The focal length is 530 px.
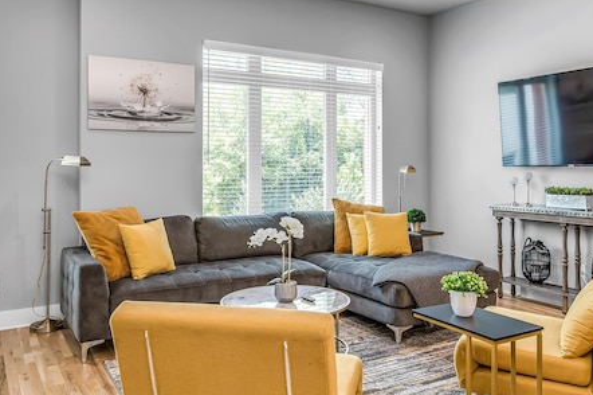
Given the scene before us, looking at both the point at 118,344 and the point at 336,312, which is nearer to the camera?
the point at 118,344

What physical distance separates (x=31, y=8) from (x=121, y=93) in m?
0.91

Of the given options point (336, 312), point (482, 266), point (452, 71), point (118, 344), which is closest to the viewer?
point (118, 344)

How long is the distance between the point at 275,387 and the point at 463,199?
4452 millimetres

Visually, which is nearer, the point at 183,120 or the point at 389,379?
the point at 389,379

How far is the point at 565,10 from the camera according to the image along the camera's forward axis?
4.64 m

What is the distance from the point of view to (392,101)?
583cm

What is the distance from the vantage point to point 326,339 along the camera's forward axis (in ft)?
5.21

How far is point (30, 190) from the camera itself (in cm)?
419

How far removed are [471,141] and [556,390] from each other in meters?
3.56

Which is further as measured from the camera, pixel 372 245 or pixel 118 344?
pixel 372 245

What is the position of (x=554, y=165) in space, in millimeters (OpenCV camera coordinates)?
(2308, -282, 4689)

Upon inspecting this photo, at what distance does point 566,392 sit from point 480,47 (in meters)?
3.98

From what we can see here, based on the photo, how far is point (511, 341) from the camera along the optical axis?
2.12m

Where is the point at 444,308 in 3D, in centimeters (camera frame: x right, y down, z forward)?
(68, 51, 243)

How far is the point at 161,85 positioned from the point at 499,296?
369 cm

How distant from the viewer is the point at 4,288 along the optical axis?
4.14 m

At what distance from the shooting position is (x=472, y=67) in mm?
5541

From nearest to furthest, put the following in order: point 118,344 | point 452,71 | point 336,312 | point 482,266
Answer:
point 118,344 → point 336,312 → point 482,266 → point 452,71

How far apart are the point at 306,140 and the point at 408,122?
4.42ft

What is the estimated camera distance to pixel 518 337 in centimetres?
204

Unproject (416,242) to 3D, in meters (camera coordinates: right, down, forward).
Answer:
(1.12, 0.42, 4.93)

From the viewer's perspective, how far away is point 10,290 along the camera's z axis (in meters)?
4.17
